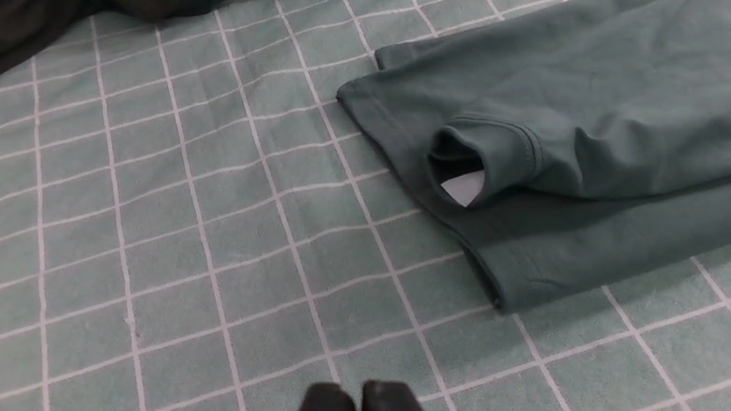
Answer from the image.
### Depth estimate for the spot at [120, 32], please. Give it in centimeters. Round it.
66 cm.

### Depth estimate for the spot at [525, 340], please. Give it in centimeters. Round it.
41 cm.

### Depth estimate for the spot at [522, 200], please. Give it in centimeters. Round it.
44 cm.

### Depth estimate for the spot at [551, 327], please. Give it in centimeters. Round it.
41 cm.

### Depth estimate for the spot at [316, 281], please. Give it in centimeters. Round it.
45 cm.

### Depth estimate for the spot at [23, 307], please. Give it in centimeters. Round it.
47 cm.

